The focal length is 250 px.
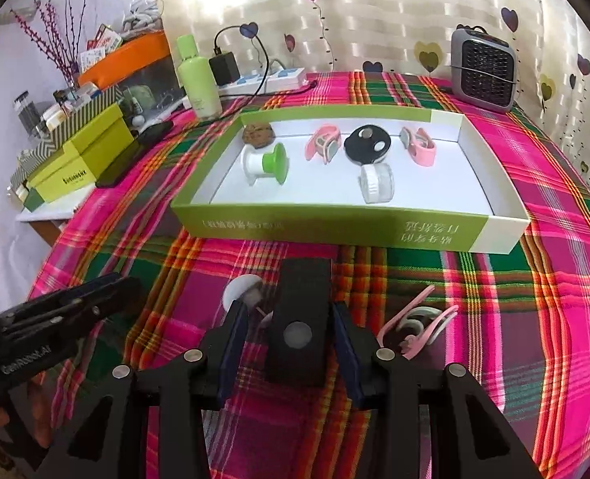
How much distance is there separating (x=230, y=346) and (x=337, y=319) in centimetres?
4.7

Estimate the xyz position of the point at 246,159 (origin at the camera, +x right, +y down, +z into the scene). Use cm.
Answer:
(-4.0, -6.8, 19.8)

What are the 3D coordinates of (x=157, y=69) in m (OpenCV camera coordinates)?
(-0.323, -0.410, 0.420)

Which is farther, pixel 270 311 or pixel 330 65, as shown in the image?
pixel 330 65

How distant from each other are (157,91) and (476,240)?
66.7 cm

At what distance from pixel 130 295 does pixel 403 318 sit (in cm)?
16.1

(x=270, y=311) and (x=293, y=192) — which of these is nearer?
(x=270, y=311)

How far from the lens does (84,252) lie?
20.8cm

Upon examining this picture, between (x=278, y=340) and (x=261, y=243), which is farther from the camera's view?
(x=261, y=243)

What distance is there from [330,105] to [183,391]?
0.819 ft

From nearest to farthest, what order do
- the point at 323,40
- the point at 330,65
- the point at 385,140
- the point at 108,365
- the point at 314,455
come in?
1. the point at 314,455
2. the point at 108,365
3. the point at 385,140
4. the point at 323,40
5. the point at 330,65

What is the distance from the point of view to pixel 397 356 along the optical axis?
72mm

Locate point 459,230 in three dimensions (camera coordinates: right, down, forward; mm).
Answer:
(96, -6, 123)

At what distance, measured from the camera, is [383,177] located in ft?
0.506

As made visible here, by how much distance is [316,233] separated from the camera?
0.152m

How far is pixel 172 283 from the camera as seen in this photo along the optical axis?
160 millimetres

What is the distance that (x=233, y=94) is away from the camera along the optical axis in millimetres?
379

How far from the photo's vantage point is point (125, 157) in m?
0.322

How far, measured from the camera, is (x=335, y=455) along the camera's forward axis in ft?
0.268

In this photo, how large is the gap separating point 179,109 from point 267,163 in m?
0.429

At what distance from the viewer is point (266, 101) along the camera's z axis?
0.355 m

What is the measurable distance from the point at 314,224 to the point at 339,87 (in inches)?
13.16

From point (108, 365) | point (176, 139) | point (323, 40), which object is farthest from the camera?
point (323, 40)
